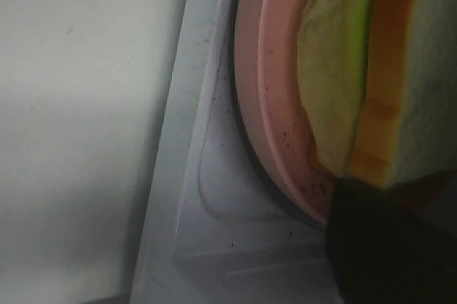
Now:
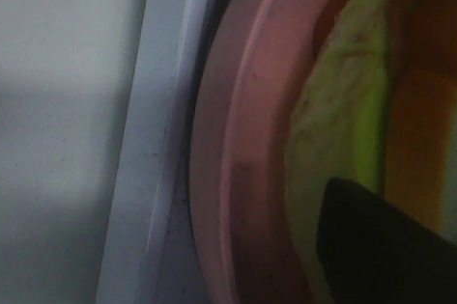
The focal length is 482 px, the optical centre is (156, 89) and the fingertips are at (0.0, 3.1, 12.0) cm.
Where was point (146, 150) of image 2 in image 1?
[199, 39]
